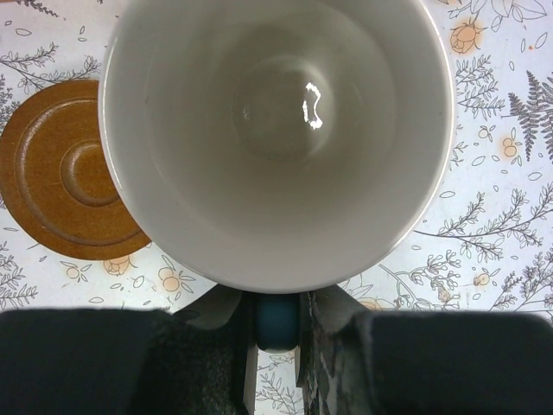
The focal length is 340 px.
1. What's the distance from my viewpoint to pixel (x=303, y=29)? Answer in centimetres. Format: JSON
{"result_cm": 11.4}
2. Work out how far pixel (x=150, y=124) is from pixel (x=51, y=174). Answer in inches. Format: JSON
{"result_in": 6.0}
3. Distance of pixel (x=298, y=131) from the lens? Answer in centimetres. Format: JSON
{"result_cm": 15.3}
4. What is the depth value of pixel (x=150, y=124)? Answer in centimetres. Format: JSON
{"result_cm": 9.1}
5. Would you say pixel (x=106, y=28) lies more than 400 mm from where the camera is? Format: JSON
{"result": false}
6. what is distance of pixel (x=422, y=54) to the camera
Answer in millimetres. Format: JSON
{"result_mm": 87}
